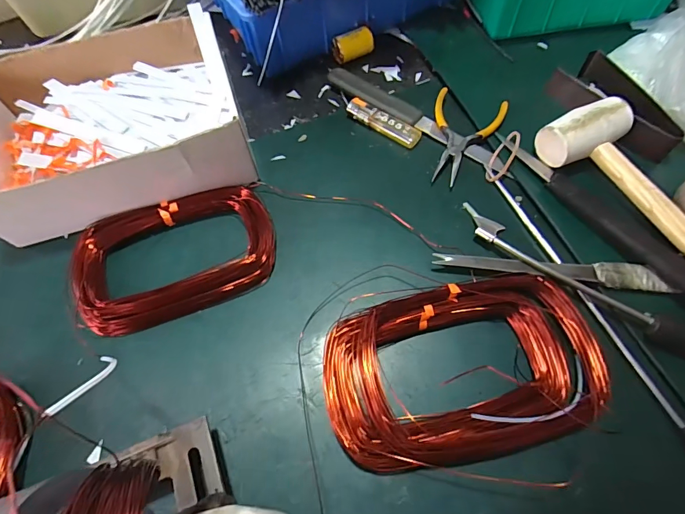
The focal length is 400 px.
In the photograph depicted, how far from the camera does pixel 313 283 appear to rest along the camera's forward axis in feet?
1.143

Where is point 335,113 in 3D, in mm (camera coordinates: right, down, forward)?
(-8, -162, 454)

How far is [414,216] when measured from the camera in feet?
1.246

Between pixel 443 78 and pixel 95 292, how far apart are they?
0.421 metres

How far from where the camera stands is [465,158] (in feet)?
1.344

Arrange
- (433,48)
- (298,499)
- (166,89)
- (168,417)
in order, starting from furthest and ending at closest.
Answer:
1. (433,48)
2. (166,89)
3. (168,417)
4. (298,499)

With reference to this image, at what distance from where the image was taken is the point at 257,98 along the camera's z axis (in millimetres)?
468

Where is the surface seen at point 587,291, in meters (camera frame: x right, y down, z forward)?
(0.198, 0.028, 0.324)

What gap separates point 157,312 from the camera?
1.131 feet

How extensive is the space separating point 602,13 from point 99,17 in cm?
62.2

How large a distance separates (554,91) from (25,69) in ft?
1.805

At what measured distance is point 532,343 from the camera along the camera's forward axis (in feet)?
1.002

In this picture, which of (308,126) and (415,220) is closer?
(415,220)

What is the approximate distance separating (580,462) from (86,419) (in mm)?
365

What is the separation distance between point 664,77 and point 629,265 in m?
0.213

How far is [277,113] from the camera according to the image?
1.500 ft

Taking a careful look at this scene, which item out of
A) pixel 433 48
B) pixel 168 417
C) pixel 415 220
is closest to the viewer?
pixel 168 417

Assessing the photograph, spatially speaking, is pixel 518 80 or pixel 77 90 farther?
pixel 518 80

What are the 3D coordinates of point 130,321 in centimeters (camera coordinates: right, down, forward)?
(-18.1, 5.4, 34.1)

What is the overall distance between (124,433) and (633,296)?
0.432 metres

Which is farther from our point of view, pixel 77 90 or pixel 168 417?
pixel 77 90

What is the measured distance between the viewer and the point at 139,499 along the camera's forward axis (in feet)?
0.467

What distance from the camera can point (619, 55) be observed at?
1.466 feet
